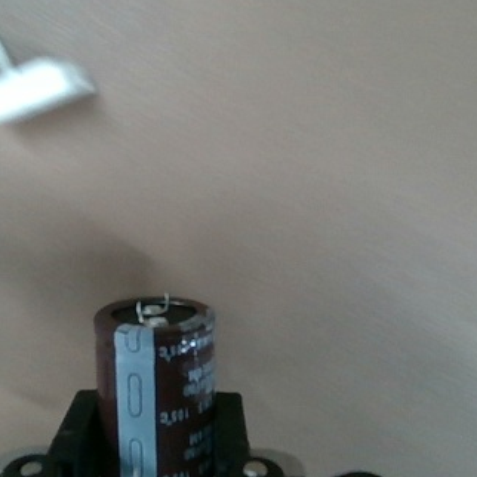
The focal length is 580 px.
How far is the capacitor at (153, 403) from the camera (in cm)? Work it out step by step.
True size ~ 2.8 cm
Edge pixels: (99, 403), (214, 403)
Size in pixels = 214 - 99 = 115 px
Distance = focal length * true size / size in pixels = 580 * 2.8 / 115 = 14.1 cm
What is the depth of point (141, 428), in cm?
13.5
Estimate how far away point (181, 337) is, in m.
0.133
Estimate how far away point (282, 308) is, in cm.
17.5
